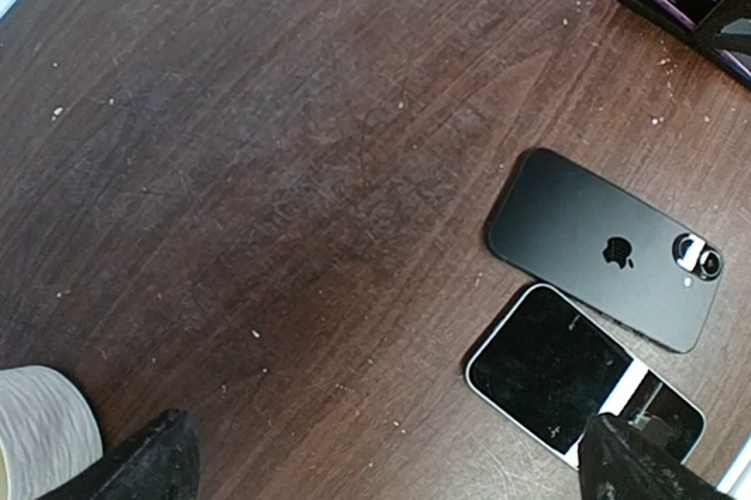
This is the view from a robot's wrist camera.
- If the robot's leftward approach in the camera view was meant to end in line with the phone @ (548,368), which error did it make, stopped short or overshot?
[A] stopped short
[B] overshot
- B
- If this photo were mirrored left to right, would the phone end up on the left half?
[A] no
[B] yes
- B
